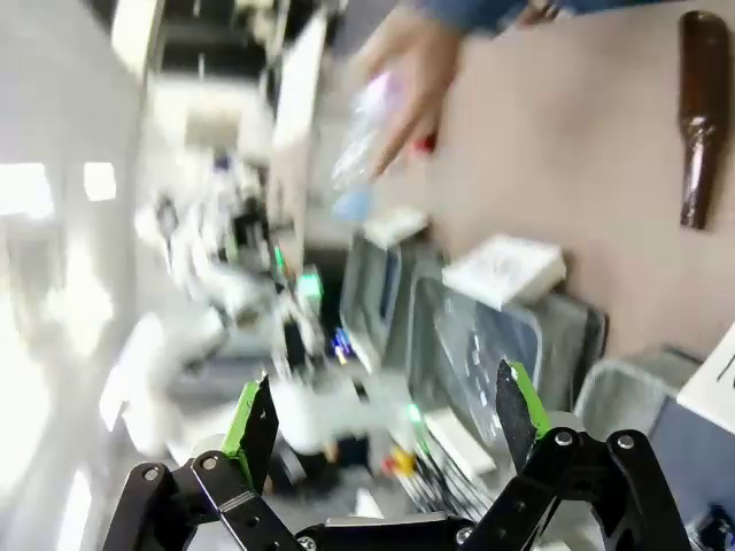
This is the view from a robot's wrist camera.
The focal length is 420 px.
| the spot at pixel (416, 333) depth from viewpoint (centimeters) | 64.8 |
| distance from camera to the spot at pixel (517, 84) (centimeters) | 52.9 |
| distance from camera to the spot at pixel (218, 460) (centimeters) | 10.2 |
| closer one (the spot at pixel (86, 527), the spot at pixel (192, 28)) | spot at pixel (86, 527) |
